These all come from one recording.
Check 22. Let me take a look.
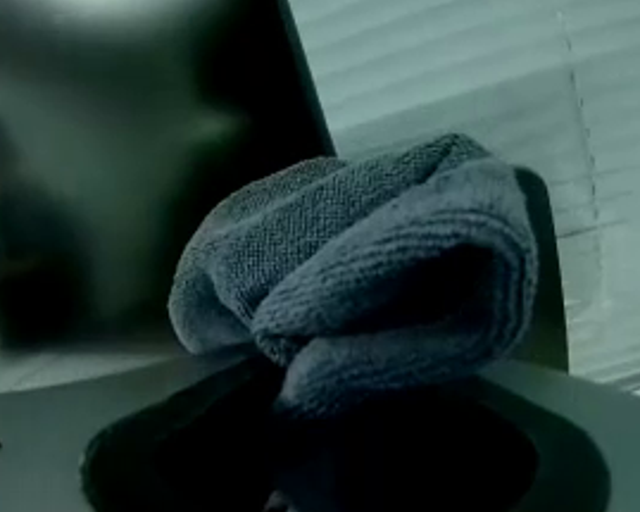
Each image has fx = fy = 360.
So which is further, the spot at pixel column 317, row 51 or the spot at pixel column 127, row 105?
The spot at pixel column 127, row 105.

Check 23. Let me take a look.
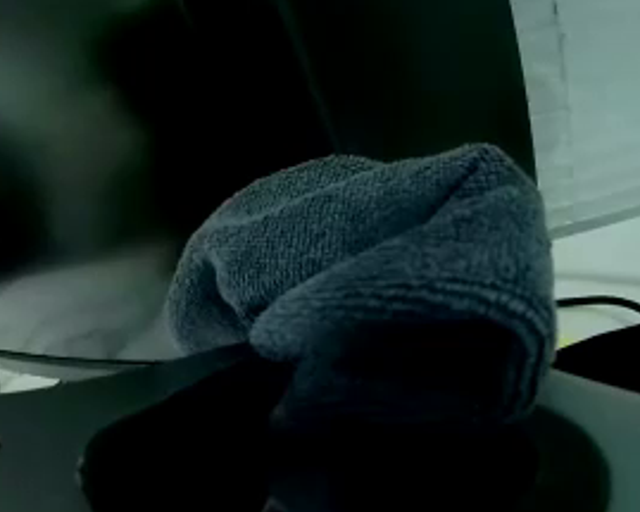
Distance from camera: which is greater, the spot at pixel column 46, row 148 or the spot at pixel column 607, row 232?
The spot at pixel column 607, row 232.

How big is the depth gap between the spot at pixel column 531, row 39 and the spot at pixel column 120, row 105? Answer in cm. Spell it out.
Seven centimetres.

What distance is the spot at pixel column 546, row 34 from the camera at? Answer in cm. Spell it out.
Nineteen centimetres.

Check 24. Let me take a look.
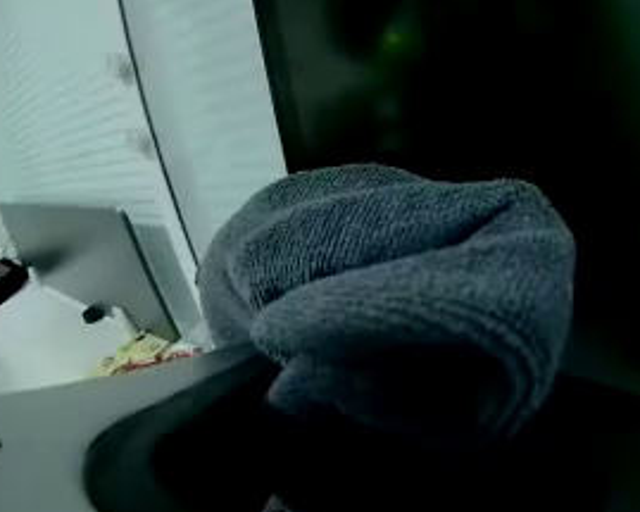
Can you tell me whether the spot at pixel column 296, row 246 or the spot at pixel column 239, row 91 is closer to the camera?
The spot at pixel column 296, row 246.

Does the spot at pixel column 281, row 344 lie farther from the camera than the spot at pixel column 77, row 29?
No.

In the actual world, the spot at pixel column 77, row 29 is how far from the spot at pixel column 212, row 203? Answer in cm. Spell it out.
Thirty-four centimetres.

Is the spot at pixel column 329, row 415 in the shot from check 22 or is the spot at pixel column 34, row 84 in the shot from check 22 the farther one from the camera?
The spot at pixel column 34, row 84 in the shot from check 22.

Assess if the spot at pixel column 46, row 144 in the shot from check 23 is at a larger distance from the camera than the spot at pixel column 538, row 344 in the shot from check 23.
Yes.

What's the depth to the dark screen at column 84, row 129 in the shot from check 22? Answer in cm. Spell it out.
Thirteen centimetres.

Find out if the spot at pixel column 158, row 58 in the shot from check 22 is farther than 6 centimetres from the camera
Yes.

